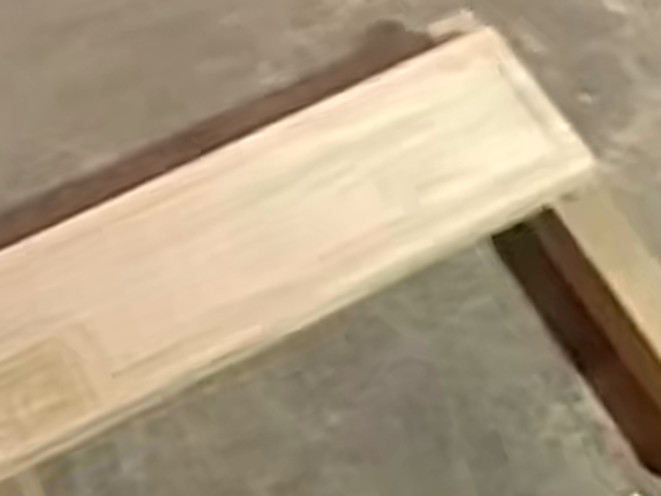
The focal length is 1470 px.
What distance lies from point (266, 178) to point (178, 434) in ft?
0.933

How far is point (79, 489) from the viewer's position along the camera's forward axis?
5.015 feet

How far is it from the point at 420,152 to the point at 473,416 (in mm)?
281

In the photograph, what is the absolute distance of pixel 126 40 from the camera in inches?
72.07

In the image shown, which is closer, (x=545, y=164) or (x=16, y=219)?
(x=545, y=164)

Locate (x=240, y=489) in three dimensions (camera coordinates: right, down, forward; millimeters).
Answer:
(-92, 248, 1522)

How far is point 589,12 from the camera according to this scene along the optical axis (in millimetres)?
1762

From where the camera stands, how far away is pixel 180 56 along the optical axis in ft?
5.948

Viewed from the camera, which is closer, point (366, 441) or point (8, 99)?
point (366, 441)

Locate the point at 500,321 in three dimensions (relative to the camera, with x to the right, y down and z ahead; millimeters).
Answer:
(183, 79, 1576)

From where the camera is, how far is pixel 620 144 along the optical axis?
1.710 metres

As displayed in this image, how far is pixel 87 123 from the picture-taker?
175.4 cm

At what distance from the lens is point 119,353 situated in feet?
4.810

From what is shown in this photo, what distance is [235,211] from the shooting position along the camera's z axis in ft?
5.117

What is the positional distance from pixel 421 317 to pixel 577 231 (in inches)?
7.65

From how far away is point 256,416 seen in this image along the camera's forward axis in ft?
5.097

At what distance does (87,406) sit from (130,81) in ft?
1.638

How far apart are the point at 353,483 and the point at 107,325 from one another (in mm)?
296

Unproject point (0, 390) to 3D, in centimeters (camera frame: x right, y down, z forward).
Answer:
(-31.7, 13.8, 144.8)

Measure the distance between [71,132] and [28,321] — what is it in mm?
325

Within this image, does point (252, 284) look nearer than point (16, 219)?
Yes
